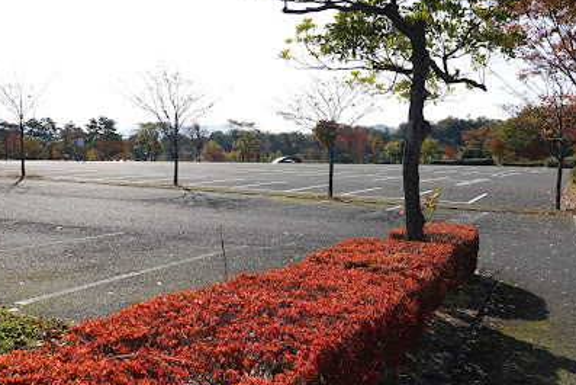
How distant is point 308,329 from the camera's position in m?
3.14

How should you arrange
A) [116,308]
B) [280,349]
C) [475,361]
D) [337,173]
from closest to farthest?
[280,349] → [475,361] → [116,308] → [337,173]

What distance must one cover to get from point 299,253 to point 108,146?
2785 inches

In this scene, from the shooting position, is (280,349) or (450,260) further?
(450,260)

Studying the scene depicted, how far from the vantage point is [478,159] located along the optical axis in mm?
55009

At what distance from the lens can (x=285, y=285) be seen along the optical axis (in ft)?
14.1

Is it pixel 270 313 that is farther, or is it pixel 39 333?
pixel 39 333

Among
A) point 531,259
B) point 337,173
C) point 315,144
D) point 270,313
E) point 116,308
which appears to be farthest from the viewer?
point 315,144

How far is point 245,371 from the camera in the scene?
258 cm

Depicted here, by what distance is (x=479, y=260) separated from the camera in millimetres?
8519

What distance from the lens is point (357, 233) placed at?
1098 cm

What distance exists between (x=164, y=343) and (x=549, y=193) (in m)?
21.7

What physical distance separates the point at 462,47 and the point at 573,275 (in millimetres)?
4008

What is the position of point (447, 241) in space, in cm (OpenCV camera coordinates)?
(214, 67, 637)

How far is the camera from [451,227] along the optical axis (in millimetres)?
7488

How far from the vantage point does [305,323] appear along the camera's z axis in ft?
10.8

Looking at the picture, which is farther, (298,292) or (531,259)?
(531,259)

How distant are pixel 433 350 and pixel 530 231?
8314 mm

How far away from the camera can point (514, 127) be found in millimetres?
17266

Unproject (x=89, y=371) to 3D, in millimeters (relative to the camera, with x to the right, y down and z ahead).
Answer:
(-1004, 907, 2439)

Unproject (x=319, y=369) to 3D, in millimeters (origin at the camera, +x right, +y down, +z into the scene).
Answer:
(179, 983, 2620)

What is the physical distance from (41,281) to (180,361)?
503 cm

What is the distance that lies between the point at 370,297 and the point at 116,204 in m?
13.7
